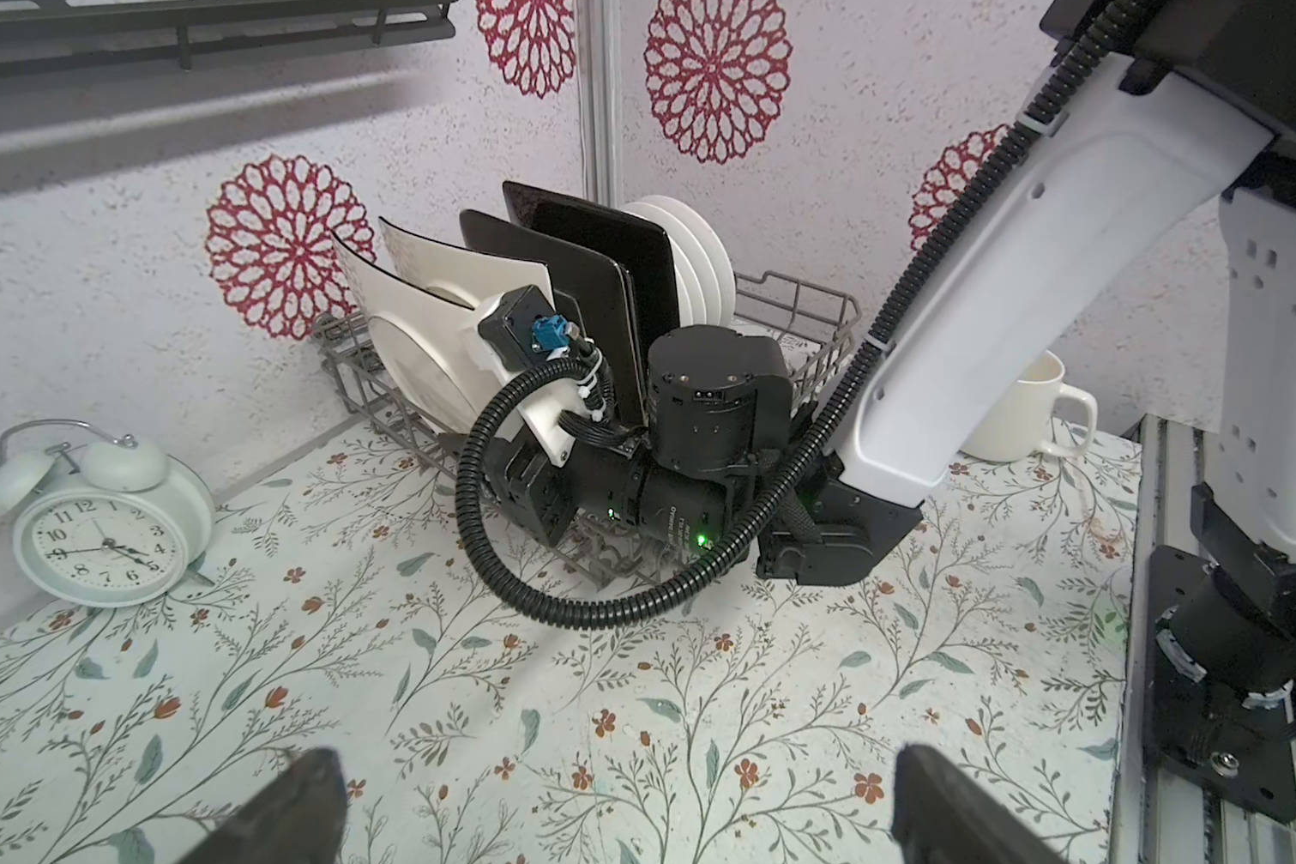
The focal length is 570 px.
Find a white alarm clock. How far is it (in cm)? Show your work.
Position in the image: (112, 528)
Edge pixels: (33, 581), (144, 440)
Apparent span = sqrt((144 - 33)^2 + (581 - 440)^2) = 179 px
True span ≈ 13.1 cm
Depth = focal length * true span / apparent span = 570 * 13.1 / 179 = 41.7 cm
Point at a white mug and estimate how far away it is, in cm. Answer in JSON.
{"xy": [1015, 427], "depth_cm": 55.2}
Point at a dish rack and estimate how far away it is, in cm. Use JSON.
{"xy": [787, 310], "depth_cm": 77.8}
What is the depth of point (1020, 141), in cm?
21.4
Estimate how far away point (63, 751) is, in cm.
38.2
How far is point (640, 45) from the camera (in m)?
0.776
